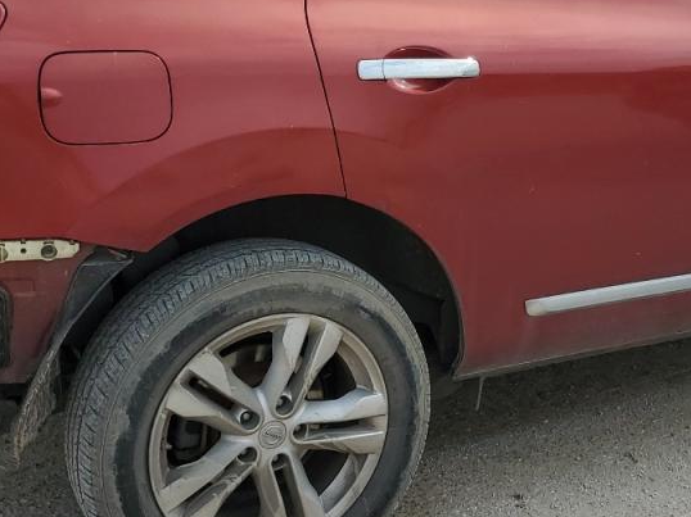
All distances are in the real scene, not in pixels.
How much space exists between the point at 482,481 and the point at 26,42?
1680 mm

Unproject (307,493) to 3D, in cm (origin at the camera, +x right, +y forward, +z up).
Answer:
(-8, 298, -52)

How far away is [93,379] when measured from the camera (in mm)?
2763

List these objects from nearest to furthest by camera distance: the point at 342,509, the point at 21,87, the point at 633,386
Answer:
the point at 21,87 → the point at 342,509 → the point at 633,386

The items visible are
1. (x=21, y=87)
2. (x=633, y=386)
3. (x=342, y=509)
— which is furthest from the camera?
(x=633, y=386)

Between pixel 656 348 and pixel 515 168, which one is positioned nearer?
pixel 515 168

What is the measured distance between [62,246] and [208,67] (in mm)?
463

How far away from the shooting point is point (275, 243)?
2.89 meters

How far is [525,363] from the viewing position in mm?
3261

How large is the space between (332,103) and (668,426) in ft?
5.21

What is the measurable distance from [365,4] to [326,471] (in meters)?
1.08

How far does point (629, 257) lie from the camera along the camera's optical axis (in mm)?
3202

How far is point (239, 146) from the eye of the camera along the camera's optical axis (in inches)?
107

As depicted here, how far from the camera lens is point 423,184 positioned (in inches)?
114

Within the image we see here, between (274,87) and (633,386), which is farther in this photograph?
(633,386)

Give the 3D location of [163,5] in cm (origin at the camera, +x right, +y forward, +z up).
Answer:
(-37, 269, 52)

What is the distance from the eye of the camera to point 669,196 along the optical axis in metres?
3.18

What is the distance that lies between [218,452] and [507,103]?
100 cm

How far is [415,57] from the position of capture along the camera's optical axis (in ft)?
9.35

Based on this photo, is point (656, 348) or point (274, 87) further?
point (656, 348)

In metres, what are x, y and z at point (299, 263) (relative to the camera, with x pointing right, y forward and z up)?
(-0.10, 2.85, -0.01)

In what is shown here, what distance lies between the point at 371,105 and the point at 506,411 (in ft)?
4.68

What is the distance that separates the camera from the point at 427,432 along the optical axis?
11.1ft
